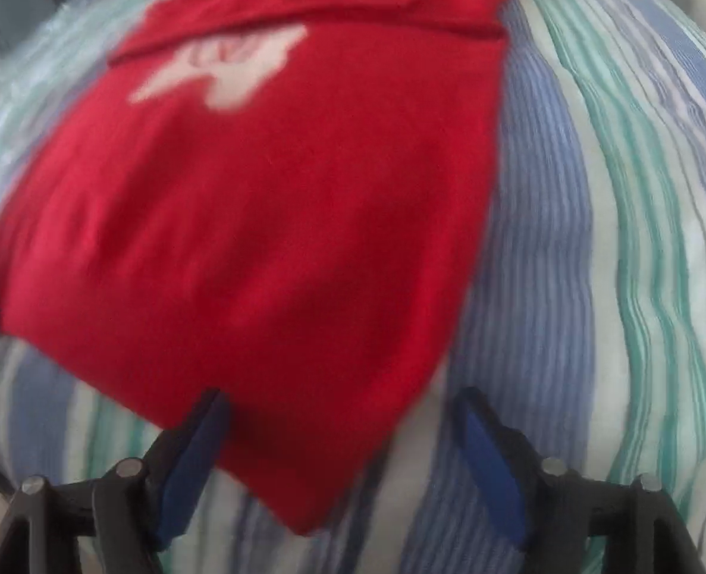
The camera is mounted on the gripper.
[INFO] the point at 83,220 distance from viewpoint: 14.9cm.
[INFO] front-most of the point at 521,30, the point at 490,457: The point at 490,457.
[INFO] the point at 174,455 observed depth: 7.2cm.
[INFO] estimated depth of the point at 544,526: 5.3cm.
[INFO] the point at 225,95 observed depth: 17.7cm.
